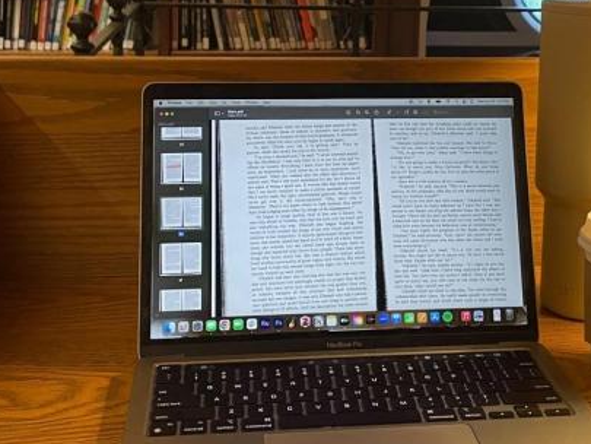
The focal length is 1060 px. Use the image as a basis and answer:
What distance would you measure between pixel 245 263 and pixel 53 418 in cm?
22

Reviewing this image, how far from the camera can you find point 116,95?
1.27m

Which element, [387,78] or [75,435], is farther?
[387,78]

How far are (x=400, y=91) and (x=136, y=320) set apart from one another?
1.29 ft

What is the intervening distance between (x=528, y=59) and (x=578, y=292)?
1.03 feet

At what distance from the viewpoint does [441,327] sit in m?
1.06

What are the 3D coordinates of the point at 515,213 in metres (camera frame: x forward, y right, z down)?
(1.09, 0.23, -0.01)

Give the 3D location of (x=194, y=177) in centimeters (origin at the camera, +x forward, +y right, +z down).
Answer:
(106, -10, -4)

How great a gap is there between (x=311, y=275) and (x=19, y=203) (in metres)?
0.43

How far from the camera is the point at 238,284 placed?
1.05m

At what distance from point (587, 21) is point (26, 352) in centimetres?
68

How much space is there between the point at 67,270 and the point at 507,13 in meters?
5.35

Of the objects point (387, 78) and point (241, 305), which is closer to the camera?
point (241, 305)

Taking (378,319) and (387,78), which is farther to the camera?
(387,78)

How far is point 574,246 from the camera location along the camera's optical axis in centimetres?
116

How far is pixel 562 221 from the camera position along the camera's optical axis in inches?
46.0

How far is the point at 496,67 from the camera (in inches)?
50.0

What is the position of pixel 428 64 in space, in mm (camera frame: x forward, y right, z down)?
(1245, 158, -186)

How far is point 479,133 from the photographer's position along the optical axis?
1.10 m

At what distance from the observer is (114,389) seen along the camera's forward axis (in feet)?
3.46

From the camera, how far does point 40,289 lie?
1312 millimetres
